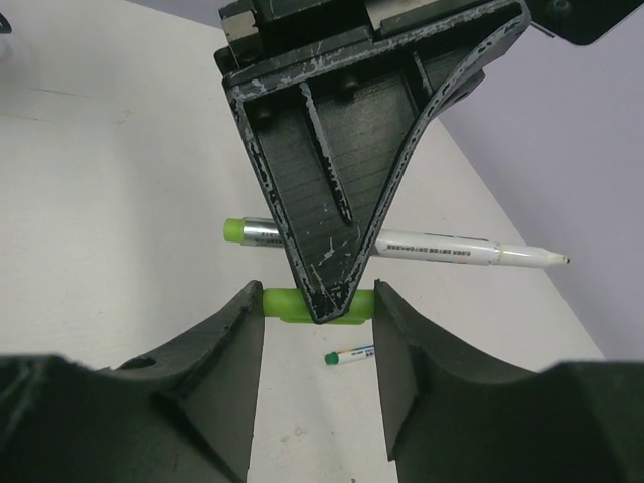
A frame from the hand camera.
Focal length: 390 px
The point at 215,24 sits 58.5 centimetres from the camera.
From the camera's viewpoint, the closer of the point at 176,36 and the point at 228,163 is the point at 228,163.
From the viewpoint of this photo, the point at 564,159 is 60.9 centimetres away.
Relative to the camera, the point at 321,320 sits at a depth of 13.6 centimetres.
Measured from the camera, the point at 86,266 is 28.2 centimetres away.
